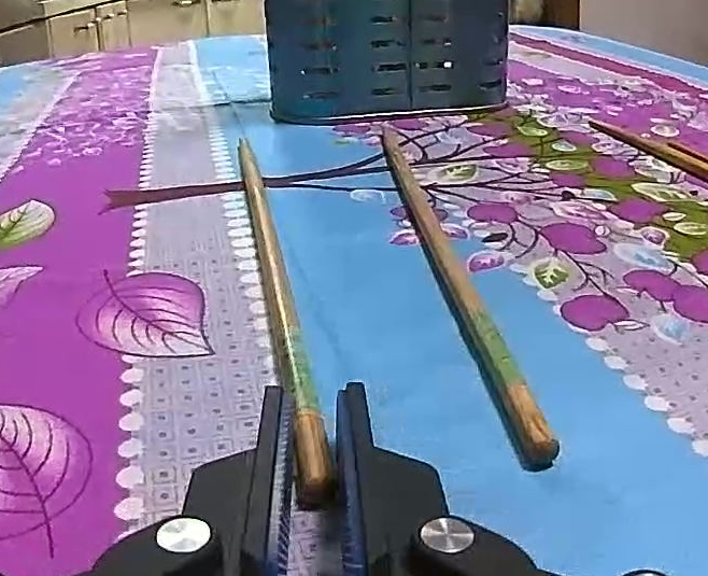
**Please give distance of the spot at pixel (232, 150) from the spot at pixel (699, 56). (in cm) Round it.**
That's roughly 180 cm.

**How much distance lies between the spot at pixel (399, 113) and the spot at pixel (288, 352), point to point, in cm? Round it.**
That's roughly 24 cm.

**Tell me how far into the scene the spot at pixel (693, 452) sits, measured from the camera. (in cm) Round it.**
12 cm or so.

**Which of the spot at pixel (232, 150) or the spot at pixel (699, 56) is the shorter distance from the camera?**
Should be the spot at pixel (232, 150).

